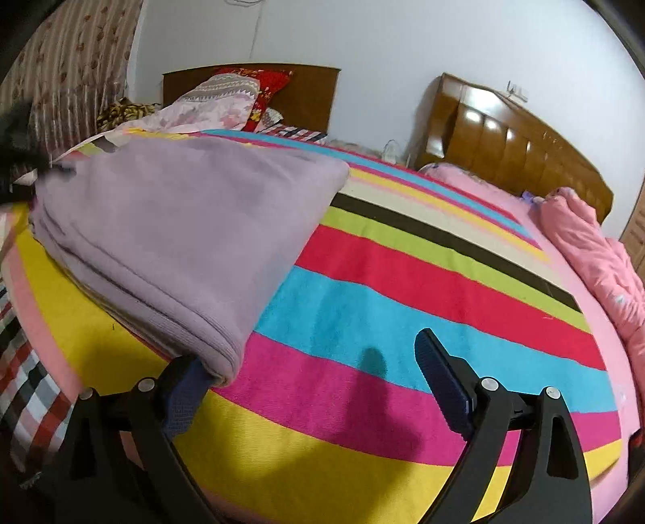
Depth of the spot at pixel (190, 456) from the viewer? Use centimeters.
The depth is 7.3 centimeters.
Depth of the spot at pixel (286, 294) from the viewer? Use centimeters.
The depth is 16.0 centimeters.
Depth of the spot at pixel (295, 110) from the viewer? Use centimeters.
The depth is 142.8 centimeters.
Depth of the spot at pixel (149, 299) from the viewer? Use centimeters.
The depth is 9.1 centimeters.
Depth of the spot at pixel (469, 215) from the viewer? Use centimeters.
The depth is 35.3 centimeters.
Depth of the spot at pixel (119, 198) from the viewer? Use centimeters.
The depth is 13.0 centimeters.
